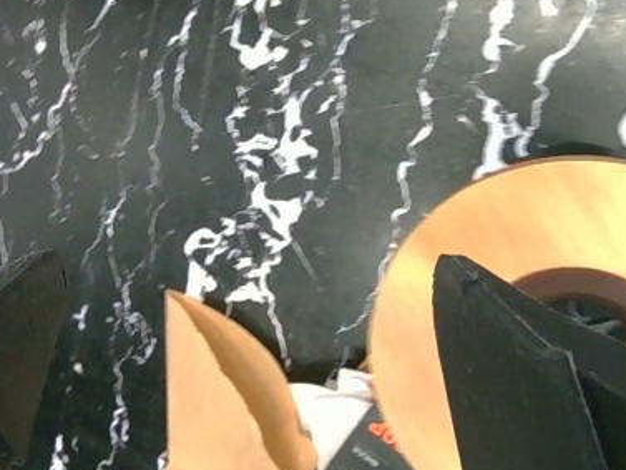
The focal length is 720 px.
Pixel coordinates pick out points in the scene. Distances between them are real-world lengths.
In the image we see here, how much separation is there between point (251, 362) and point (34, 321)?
0.26 meters

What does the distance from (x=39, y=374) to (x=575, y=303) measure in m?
0.15

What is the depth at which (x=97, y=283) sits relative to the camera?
1.414 ft

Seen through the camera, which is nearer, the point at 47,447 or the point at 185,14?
the point at 185,14

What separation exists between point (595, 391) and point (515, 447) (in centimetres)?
2.7

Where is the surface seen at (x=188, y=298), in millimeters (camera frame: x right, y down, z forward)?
(-71, 35, 410)

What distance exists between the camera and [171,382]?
0.42 m

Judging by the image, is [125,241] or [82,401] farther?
[82,401]

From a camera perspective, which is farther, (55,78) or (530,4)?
(55,78)

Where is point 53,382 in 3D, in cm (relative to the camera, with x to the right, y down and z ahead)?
(-16.6, 9.4, 46.0)

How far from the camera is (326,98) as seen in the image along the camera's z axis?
1.184 ft

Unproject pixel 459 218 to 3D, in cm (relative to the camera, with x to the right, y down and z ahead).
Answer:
(4.2, -0.5, 20.9)

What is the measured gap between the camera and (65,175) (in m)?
0.42

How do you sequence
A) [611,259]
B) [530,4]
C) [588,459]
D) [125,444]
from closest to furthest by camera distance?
1. [588,459]
2. [611,259]
3. [530,4]
4. [125,444]

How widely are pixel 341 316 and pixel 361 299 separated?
1.5cm

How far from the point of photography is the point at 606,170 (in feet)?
0.64

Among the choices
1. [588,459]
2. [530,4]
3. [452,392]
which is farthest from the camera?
[530,4]

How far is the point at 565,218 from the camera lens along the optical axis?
0.658ft

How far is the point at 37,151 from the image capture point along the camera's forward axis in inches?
16.66

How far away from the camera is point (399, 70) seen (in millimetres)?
347

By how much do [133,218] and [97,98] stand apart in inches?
2.82

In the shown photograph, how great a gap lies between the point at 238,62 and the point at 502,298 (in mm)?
283

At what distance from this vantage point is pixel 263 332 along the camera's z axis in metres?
0.40
